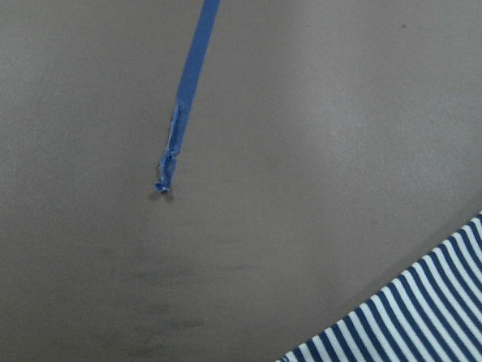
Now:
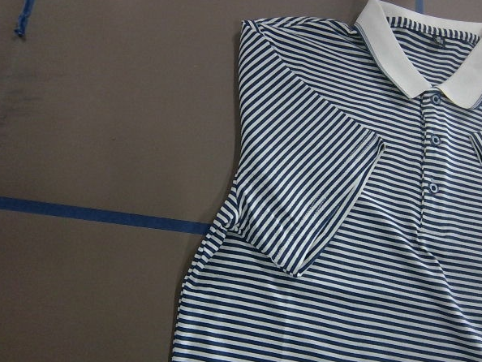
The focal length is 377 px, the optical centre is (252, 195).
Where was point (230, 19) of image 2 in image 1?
out of view
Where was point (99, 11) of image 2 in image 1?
[291, 139]
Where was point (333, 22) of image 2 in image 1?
out of view
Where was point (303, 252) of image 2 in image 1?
out of view
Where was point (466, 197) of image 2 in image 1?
out of view
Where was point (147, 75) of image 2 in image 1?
[388, 259]
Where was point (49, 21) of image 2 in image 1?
[210, 161]
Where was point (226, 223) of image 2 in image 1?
out of view
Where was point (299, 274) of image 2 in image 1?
out of view
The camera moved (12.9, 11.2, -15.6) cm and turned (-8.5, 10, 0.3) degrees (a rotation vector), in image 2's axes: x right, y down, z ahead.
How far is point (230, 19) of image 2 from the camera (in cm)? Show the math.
Same point in image 1: out of view, so can't triangulate
Depth ≈ 38.2 cm
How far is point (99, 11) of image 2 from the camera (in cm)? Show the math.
Same point in image 1: (291, 139)
Lens distortion: small
Without the rotation = (291, 139) rotated by (8.5, -10, -0.3) degrees = (225, 80)
Shift in x = 225 - 99 = 126 px
Pixels from centre = 225 - 252 = -27 px
Depth = (focal length * move right - pixels from centre * move ahead) / shift = (377 * 12.9 - (-27) * (-15.6)) / 126 = (4863.3 - 421.2) / 126 = 4442.1 / 126 = 35.3 cm
